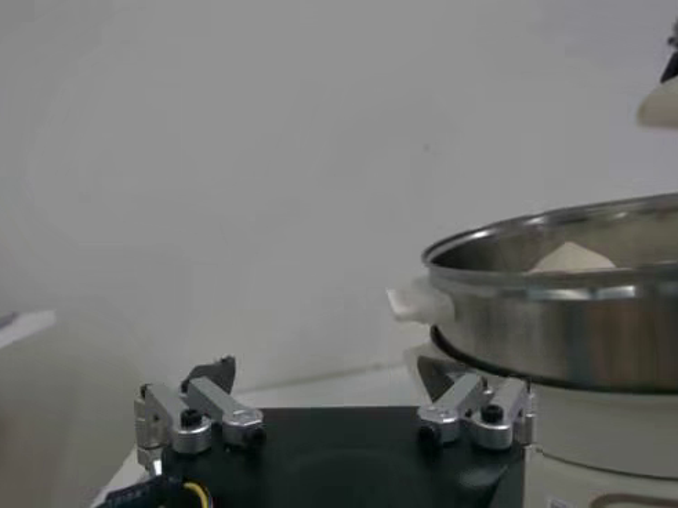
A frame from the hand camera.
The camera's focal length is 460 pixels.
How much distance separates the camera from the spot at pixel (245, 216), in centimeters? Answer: 68.9 centimeters
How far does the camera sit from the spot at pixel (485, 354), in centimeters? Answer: 32.7 centimeters
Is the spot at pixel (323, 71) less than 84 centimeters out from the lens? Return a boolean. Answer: True
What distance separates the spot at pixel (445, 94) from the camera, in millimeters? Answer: 665 millimeters
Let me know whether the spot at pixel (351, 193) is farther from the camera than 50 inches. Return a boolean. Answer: False
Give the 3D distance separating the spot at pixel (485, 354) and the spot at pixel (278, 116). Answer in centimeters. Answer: 47.7 centimeters
